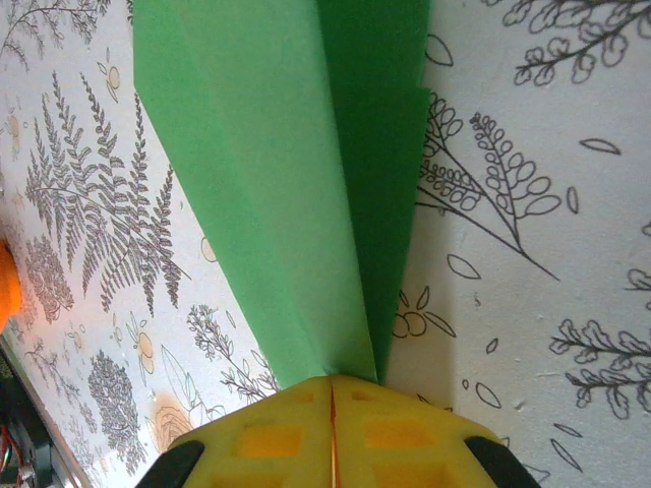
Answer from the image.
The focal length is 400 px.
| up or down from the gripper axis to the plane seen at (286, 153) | up |
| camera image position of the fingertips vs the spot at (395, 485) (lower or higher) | higher |
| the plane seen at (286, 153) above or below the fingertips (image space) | above |
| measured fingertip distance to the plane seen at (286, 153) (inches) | 2.2 |
